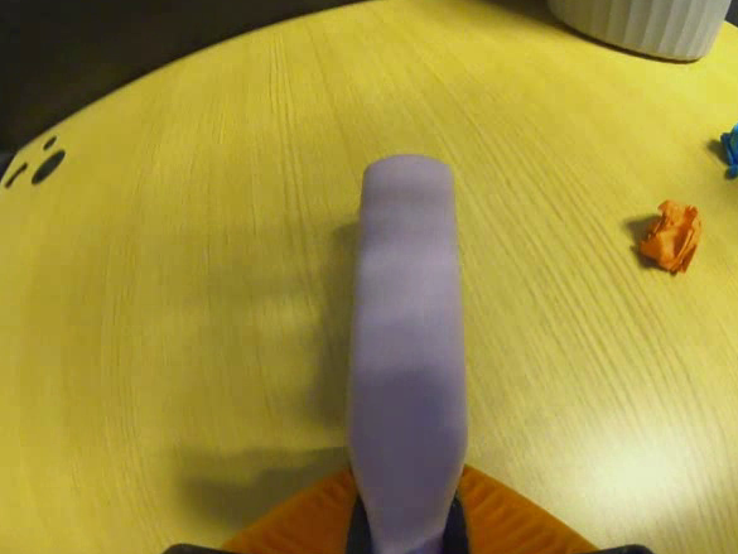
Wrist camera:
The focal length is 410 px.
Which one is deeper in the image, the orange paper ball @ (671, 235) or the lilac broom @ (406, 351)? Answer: orange paper ball
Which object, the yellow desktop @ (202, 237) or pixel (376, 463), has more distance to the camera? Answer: yellow desktop @ (202, 237)
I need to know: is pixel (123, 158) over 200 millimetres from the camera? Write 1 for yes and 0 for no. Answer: 1
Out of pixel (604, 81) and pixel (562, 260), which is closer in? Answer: pixel (562, 260)
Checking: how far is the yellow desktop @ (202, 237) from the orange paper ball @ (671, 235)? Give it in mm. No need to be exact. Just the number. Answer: 266
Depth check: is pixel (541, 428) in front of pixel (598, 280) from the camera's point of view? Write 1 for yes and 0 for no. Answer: 1
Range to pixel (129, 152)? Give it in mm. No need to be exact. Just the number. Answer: 297
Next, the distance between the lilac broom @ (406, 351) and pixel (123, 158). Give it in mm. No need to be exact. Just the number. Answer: 328
